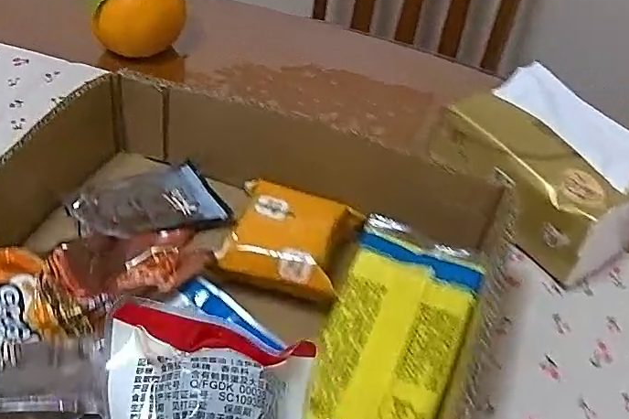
If the image is cropped to the columns between its right edge and the long yellow packet at (388, 346)'s center, is the small orange packet at (282, 250)'s center inside the crop?
No.
For the part of the open cardboard box at (19, 172) to be deleted by the crop, which half of the frame should be trimmed off, right or left?
Left.
Would a line sliding down from the top of the photo reach the small orange packet at (282, 250) before the long yellow packet at (388, 346)?
Yes.
If the small orange packet at (282, 250) is going to bump into the gold tissue pack by moving sideways, it has to move which way in the picture, left or right?
Right.
Would lifting the gold tissue pack straight up in the picture leave it on the right side of the image?
Yes.
